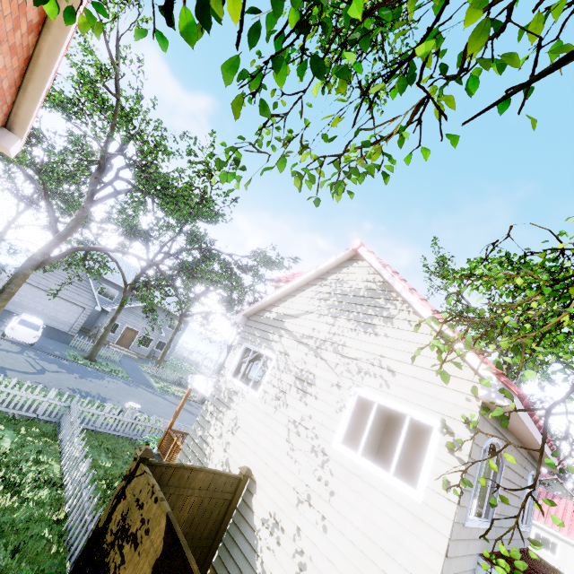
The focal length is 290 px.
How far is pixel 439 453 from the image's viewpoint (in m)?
5.12

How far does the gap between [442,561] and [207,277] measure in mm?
14590

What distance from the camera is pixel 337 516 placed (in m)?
5.67

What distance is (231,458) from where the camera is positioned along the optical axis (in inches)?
323

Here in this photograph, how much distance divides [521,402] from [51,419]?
14094mm

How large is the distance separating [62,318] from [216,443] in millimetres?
22880

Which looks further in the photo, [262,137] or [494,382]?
[262,137]

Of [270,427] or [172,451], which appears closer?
[270,427]

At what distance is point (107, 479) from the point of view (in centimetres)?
861

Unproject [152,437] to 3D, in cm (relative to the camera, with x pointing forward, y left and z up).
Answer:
(1197, 559, -626)

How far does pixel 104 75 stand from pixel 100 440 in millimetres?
13134

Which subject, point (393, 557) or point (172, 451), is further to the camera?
point (172, 451)

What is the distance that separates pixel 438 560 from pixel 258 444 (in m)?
4.61

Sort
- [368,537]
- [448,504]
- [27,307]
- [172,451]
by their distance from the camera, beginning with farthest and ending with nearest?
[27,307]
[172,451]
[368,537]
[448,504]

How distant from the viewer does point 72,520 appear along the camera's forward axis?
21.6 ft

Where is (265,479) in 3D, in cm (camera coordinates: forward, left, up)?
(716, 55, -480)

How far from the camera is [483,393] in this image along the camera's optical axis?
491 cm

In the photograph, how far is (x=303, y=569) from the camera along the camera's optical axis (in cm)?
558

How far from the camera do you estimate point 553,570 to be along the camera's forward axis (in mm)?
7945

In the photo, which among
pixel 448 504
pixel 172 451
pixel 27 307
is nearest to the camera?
pixel 448 504

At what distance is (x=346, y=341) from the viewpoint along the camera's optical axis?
25.2 ft

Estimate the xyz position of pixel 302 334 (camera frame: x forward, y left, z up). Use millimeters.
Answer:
(8922, -488, -1464)

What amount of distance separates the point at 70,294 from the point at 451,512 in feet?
95.4
